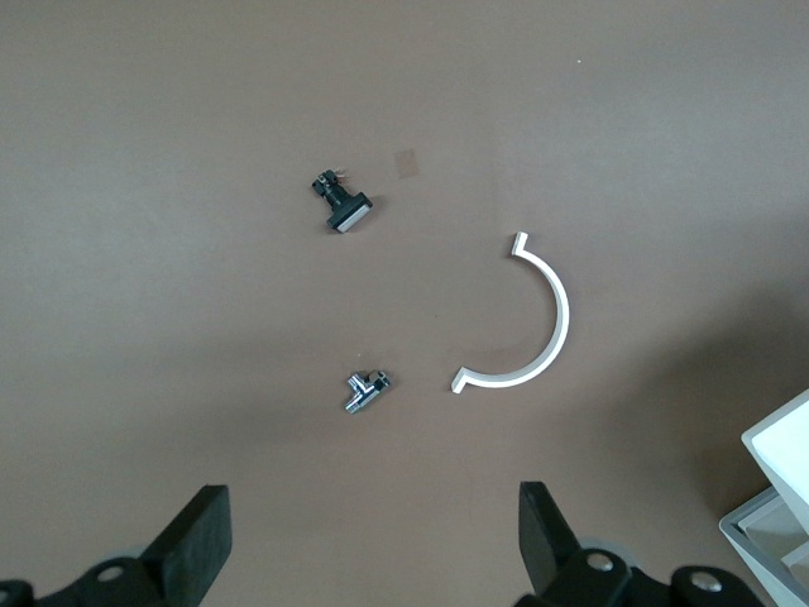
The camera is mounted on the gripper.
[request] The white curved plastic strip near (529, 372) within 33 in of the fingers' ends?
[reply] Yes.
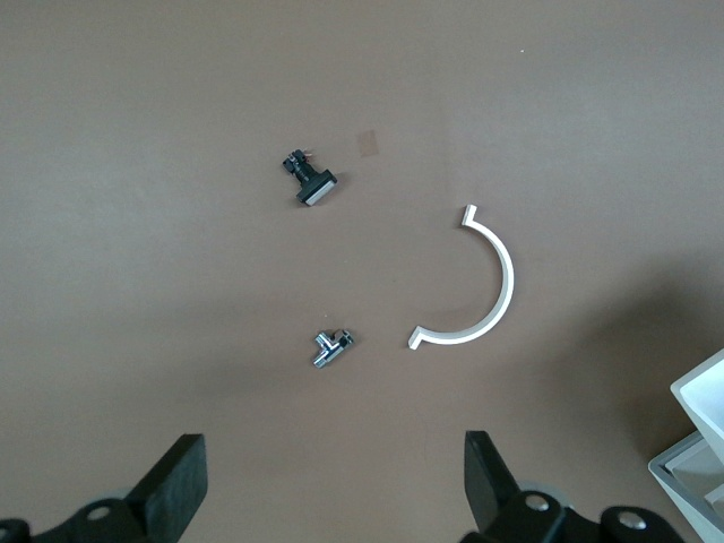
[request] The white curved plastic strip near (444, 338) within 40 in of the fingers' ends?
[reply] Yes.
